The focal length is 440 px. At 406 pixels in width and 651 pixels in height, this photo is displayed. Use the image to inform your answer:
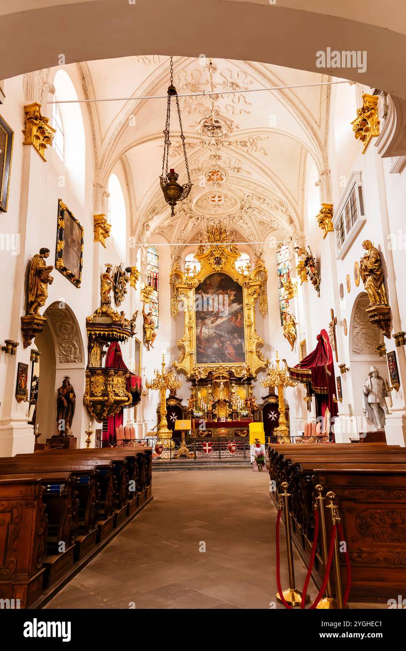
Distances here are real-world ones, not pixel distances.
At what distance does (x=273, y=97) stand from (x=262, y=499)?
11.4m

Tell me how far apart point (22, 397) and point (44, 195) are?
165 inches

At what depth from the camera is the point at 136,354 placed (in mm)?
18156

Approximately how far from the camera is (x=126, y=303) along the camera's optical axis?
1652 centimetres

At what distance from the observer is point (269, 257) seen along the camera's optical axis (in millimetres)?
22484

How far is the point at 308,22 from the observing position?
3217 mm

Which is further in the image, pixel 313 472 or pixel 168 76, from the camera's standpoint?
pixel 168 76

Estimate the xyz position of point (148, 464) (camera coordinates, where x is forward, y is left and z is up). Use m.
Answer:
(8.18, 1.02, -2.59)

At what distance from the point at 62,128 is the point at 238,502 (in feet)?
32.9

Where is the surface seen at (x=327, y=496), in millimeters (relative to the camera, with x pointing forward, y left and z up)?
(2979, -843, -1161)

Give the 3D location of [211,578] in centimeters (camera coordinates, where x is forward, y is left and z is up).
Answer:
(362, -7, -208)

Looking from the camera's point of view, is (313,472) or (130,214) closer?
(313,472)

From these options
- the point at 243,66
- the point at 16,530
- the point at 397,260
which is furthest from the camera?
the point at 243,66

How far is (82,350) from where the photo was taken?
11.3 meters

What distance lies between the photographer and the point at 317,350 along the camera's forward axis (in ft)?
44.1

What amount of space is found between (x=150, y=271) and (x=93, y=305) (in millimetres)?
9802

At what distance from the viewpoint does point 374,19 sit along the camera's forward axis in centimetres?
316

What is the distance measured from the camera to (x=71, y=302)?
10688 millimetres

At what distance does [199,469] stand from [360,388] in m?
5.13

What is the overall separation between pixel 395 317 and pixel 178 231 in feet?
53.2

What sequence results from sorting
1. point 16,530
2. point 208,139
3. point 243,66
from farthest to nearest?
point 208,139
point 243,66
point 16,530

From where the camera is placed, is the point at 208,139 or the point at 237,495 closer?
the point at 237,495

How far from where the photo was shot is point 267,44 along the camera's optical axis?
3498mm
